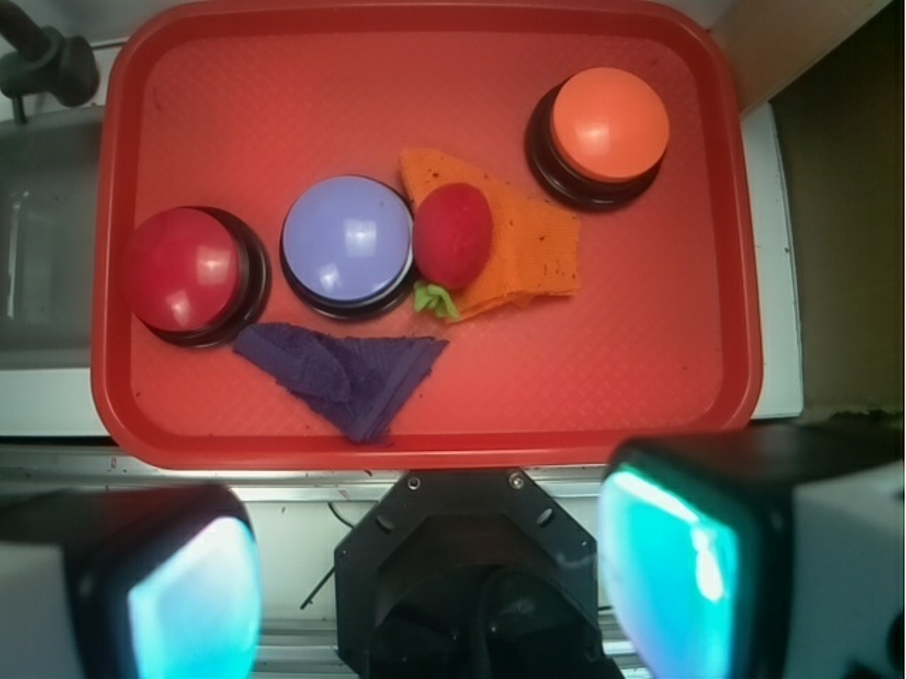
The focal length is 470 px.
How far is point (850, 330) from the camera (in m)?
0.263
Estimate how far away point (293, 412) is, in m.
0.286
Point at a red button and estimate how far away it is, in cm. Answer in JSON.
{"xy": [188, 272], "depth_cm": 25.5}
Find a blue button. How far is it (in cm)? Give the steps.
Position in the image: (347, 244)
Endpoints: (346, 176), (346, 314)
Size in the image = 314 - 176 = 138 px
Actual size: about 7.9 cm
Distance from the camera = focal length * actual size / size in the image = 470 * 7.9 / 138 = 26.9 cm
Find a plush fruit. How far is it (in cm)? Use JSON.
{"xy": [453, 236], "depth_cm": 23.7}
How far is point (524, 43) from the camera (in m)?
0.306
